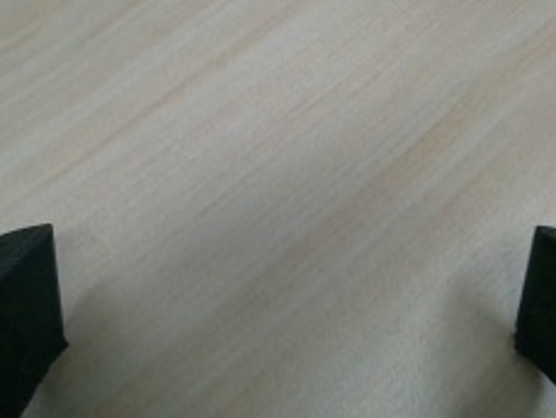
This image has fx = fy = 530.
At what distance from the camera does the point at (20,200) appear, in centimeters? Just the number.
11.1
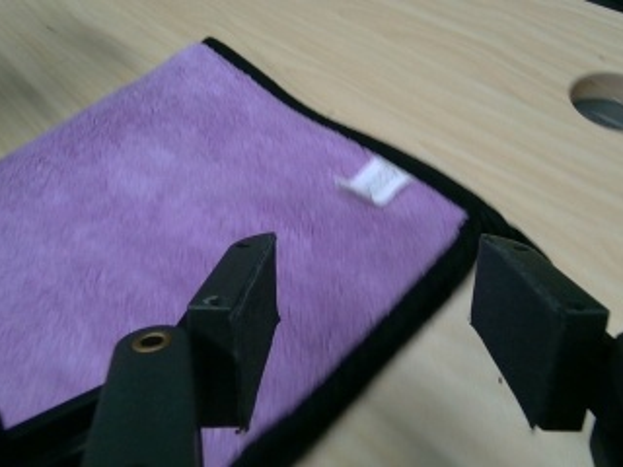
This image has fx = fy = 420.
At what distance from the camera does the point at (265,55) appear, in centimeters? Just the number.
26.8
